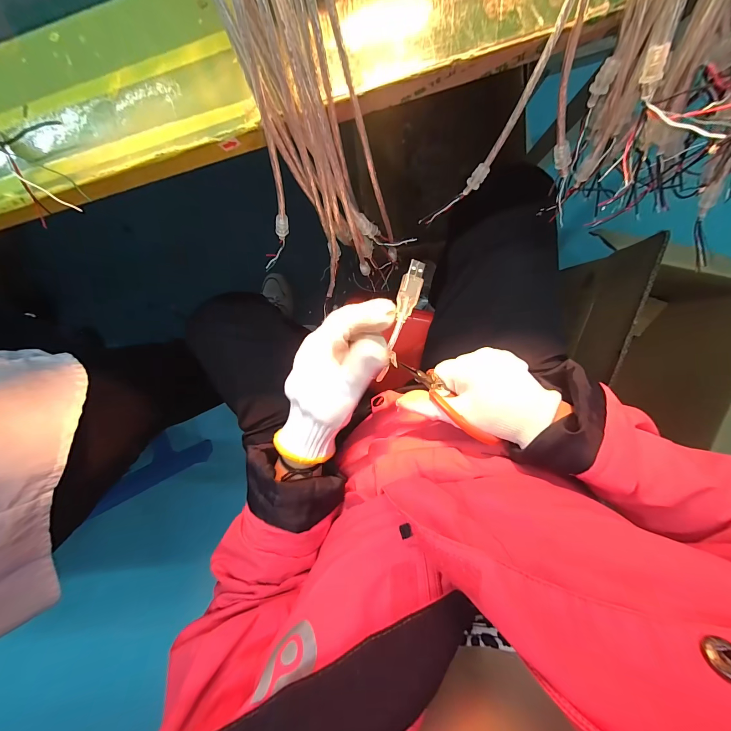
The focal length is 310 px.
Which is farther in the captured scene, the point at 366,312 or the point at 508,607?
the point at 366,312

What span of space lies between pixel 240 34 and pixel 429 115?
72.9 centimetres

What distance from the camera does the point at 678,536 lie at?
233mm

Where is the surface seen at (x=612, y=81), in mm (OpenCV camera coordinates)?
(145, -167, 182)

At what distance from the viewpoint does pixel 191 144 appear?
0.619 feet

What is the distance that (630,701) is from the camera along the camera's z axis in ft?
0.334

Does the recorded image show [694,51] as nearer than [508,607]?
No

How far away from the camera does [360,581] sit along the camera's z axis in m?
0.179

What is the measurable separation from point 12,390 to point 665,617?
44.6 centimetres

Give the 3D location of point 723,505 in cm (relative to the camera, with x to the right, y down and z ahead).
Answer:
(25.6, 10.0, 22.2)

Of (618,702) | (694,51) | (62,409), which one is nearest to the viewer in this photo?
(618,702)

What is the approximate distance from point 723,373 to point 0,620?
1.158 meters

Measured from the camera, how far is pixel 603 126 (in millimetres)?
204

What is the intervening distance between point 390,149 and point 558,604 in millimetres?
869

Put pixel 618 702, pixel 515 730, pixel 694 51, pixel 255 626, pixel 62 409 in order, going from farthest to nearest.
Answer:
pixel 62 409 > pixel 255 626 > pixel 694 51 > pixel 515 730 > pixel 618 702

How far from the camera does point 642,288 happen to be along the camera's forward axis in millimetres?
466

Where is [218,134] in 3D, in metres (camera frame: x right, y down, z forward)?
(-0.088, -0.139, 0.187)

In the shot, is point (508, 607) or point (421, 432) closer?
point (508, 607)

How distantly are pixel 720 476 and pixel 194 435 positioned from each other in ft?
3.669

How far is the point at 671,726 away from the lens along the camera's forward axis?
98 mm

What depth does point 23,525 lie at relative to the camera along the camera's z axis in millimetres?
224

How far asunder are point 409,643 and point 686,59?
32.2 cm

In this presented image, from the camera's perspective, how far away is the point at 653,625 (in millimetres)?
123
